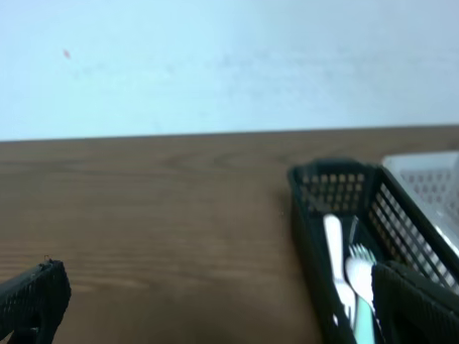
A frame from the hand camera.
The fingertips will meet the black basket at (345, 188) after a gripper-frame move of 168mm right, 146mm down and 300mm forward.
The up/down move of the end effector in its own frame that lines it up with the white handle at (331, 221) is 188mm down.
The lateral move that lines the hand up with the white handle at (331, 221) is 151mm right.
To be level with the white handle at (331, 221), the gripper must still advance 285mm.
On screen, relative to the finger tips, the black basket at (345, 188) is higher.
